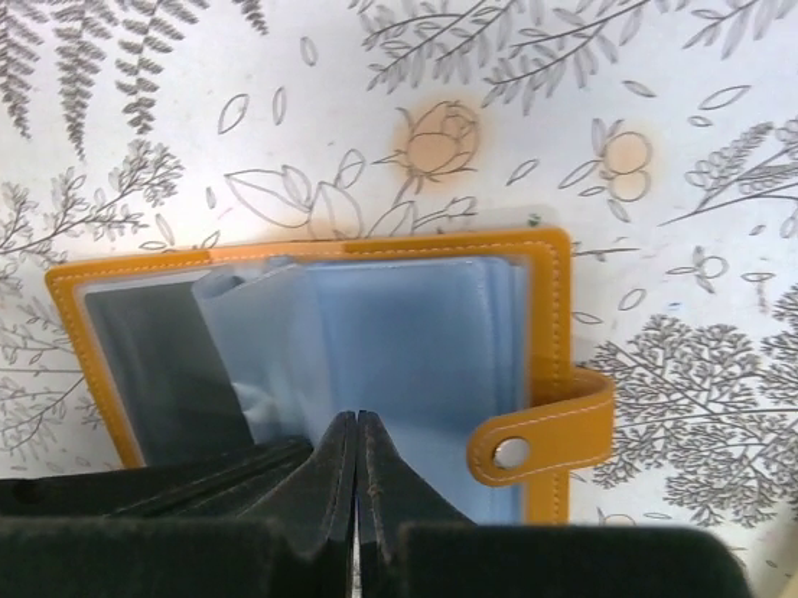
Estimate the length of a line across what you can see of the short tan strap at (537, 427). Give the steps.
Physical span ≈ 4.0 cm
Edge pixels: (469, 444), (614, 409)
Span in the image = √((614 − 469)² + (444 − 409)²) = 149 px
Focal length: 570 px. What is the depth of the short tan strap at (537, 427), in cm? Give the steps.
Depth = focal length × physical span / span in the image = 570 × 4.0 / 149 = 15.3 cm
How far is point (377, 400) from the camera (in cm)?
16.5
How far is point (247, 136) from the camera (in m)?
0.152
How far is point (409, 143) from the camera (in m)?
0.144
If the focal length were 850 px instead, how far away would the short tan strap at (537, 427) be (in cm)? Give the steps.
Depth = focal length × physical span / span in the image = 850 × 4.0 / 149 = 22.8 cm
